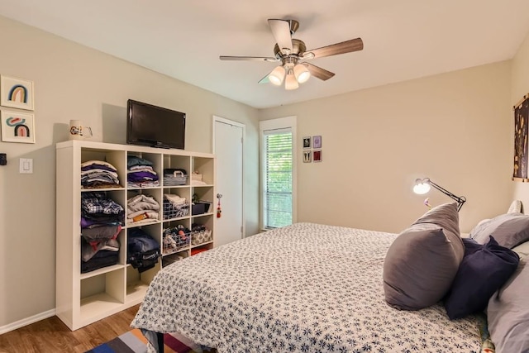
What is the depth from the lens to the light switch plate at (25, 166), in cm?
216.2
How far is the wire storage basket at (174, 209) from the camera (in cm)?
288.5
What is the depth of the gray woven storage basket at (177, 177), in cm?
293.0
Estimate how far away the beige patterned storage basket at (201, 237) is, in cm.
319.1
